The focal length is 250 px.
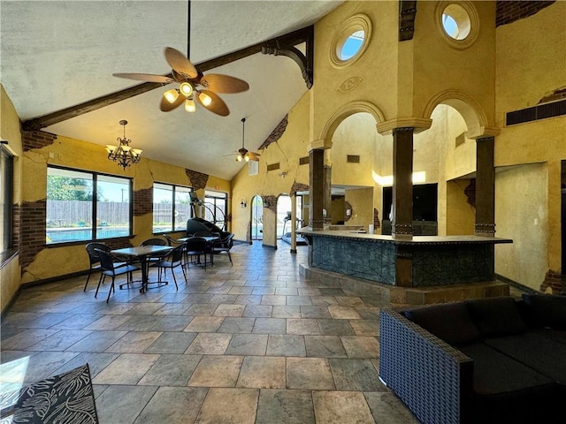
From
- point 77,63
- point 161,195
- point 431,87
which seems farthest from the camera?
point 161,195

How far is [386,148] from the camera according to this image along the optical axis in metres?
8.62

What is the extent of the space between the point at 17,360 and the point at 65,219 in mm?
3733

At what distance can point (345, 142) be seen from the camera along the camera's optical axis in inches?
341

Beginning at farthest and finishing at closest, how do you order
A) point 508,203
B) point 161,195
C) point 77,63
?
point 161,195, point 508,203, point 77,63

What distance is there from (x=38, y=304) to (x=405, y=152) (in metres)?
6.05

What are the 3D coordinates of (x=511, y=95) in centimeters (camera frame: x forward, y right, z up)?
(417, 385, 196)

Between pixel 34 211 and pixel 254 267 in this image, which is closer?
pixel 34 211

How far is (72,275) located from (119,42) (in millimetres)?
4610

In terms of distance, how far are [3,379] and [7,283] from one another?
2.09 meters

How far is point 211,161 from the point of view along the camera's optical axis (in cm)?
885

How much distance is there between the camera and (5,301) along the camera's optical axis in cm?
331

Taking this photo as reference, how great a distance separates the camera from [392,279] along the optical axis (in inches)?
153

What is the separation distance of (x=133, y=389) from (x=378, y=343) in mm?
2250

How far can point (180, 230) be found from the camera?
28.0ft

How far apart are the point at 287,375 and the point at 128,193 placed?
6458 mm

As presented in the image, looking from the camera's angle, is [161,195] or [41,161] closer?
[41,161]

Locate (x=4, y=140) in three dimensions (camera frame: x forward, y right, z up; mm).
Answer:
(3271, -3677, 941)

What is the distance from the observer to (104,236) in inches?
234

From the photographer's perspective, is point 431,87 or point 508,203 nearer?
point 431,87

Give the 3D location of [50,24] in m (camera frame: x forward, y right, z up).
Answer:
(2.72, -2.55, 2.06)

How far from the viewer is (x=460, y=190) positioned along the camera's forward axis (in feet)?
22.7

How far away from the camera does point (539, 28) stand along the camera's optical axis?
400 centimetres
